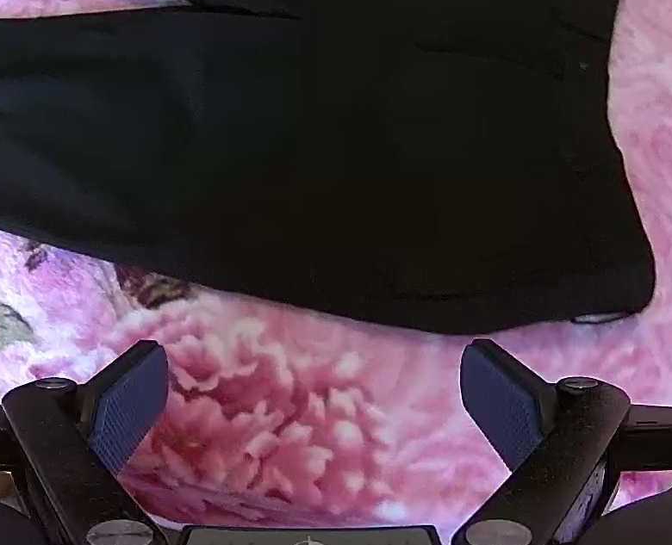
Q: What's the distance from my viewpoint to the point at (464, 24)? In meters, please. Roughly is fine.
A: 0.52 m
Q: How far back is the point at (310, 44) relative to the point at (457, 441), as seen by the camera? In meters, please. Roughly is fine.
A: 0.13 m
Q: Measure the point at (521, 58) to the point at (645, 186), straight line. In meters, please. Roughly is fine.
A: 0.15 m
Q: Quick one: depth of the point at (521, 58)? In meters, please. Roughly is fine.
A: 0.50 m
